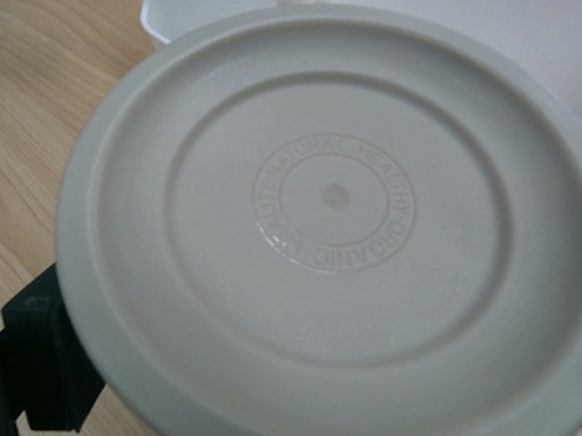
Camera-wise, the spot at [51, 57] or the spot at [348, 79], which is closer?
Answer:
spot at [348, 79]
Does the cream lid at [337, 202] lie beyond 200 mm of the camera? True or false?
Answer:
False
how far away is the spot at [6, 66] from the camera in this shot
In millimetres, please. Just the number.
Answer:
265
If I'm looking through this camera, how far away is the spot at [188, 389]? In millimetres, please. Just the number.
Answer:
56
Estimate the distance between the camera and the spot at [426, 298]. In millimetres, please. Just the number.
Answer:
71
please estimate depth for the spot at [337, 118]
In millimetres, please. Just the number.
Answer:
86
